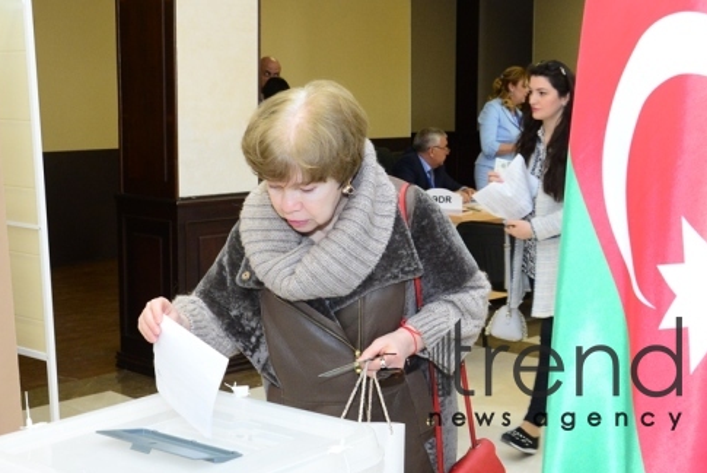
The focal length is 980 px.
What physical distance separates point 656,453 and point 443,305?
835 mm

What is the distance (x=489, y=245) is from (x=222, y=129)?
185 cm

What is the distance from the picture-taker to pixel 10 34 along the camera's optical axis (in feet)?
11.0

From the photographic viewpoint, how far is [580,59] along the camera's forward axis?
3.06ft

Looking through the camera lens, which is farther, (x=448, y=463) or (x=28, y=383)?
(x=28, y=383)

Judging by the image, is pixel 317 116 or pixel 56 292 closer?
pixel 317 116

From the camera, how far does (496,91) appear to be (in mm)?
7040

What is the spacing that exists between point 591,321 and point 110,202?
27.9 ft

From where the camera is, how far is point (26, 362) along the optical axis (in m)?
5.67

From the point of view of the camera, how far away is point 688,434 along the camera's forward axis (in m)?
0.87

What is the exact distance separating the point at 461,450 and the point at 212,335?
240cm

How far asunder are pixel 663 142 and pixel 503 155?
613 centimetres

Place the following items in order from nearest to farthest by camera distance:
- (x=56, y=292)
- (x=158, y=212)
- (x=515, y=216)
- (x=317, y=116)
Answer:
(x=317, y=116) < (x=515, y=216) < (x=158, y=212) < (x=56, y=292)

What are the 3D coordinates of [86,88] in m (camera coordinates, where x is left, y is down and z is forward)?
(2.32, -1.29, 8.48)

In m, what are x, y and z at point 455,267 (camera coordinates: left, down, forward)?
(-0.18, 0.06, 1.74)

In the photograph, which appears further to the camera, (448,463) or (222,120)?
(222,120)

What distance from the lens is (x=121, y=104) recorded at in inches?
202

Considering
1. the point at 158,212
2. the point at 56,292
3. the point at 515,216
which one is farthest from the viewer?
the point at 56,292

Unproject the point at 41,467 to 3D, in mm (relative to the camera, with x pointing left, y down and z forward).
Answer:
(363, 269, 1142)

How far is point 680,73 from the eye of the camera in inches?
33.6

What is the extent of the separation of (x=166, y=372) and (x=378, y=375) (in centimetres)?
43

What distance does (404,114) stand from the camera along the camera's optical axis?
11487 mm

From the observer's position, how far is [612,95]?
0.90 metres
